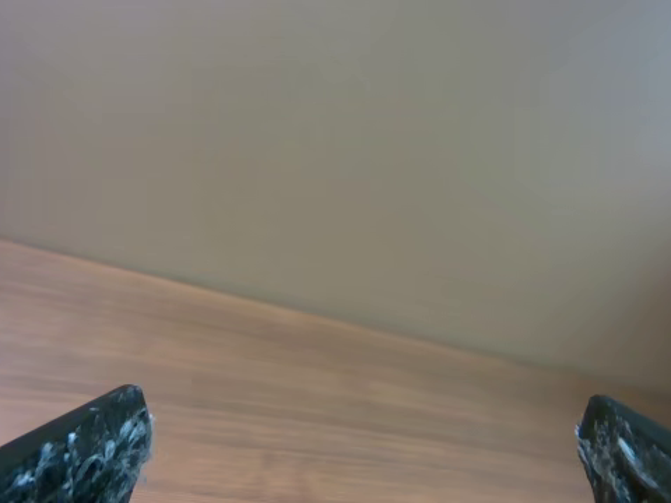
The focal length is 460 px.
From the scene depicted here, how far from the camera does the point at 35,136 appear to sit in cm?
56.3

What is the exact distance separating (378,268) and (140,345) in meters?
0.334

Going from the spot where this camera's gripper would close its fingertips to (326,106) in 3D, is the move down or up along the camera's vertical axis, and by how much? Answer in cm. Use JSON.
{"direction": "up", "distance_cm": 21.9}

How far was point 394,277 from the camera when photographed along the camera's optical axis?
26.88 inches

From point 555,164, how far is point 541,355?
33.9cm

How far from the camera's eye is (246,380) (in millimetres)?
486

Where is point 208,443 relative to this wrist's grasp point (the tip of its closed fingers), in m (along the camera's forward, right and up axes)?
(0.297, -0.113, -0.129)

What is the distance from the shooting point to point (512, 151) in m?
0.629

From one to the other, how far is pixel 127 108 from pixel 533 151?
538mm

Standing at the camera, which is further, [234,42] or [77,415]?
[234,42]

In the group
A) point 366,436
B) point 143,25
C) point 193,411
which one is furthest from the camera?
point 143,25

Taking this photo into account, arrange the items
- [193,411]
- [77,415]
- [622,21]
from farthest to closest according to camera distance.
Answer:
[622,21]
[193,411]
[77,415]

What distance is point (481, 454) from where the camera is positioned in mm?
490

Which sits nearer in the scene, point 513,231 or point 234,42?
point 234,42

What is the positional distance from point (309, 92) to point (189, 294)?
0.305 metres

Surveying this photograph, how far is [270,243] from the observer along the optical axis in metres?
0.643

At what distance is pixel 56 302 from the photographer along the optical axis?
51.0 cm

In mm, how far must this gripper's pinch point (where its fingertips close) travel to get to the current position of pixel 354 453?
374

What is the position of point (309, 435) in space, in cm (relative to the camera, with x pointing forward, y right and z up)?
(43.8, -2.4, -17.6)

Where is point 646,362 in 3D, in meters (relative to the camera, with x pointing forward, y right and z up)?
(0.806, 0.588, -0.210)

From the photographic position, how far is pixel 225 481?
36.1 centimetres

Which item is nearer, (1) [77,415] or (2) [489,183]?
(1) [77,415]

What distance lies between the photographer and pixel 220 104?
1.869ft

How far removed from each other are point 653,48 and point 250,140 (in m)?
0.569

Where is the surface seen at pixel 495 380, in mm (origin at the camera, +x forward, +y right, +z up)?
(667, 242, -195)

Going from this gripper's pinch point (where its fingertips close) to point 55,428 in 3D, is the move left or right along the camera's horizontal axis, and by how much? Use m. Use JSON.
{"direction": "left", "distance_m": 0.051}

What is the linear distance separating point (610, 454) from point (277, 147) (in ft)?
1.831
